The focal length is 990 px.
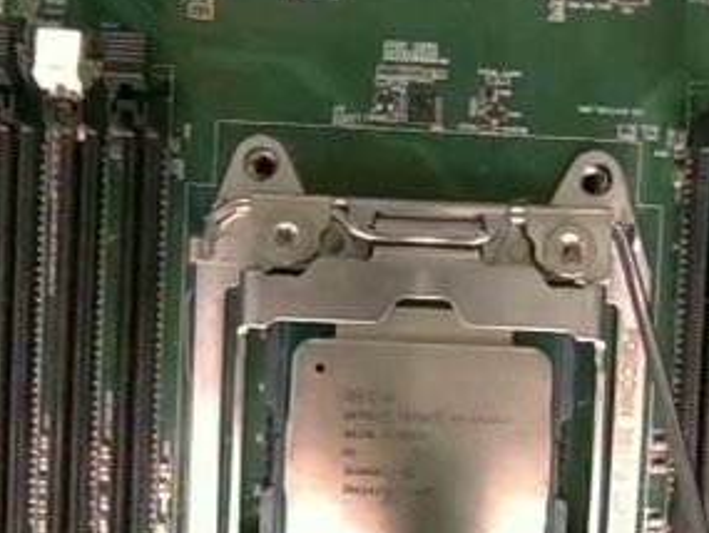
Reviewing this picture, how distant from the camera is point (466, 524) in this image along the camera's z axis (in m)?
0.160

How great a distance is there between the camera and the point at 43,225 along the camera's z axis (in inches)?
6.58

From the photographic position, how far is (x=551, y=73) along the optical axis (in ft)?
0.557

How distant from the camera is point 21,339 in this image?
0.549 ft

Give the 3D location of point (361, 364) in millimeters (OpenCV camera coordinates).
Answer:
(1, 16, 161)

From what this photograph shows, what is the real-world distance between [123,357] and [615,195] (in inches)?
3.46

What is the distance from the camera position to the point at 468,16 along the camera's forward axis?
0.170m

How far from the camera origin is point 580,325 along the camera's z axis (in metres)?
0.162

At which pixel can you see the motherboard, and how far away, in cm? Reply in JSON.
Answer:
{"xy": [424, 26], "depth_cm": 17.0}

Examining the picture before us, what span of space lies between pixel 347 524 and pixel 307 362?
2.7 cm

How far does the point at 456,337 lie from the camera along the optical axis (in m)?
0.162

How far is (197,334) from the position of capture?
0.168 meters

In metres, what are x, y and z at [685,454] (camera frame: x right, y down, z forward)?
(0.057, 0.032, 0.166)

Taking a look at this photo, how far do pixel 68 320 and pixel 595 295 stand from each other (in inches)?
3.47
